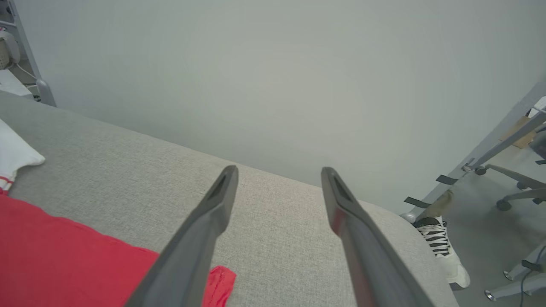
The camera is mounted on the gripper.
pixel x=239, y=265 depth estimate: 21.8 cm
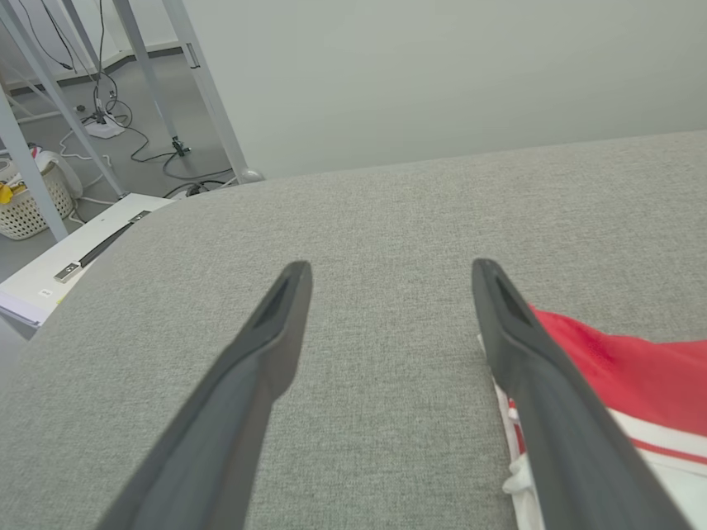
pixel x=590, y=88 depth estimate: 49.6 cm
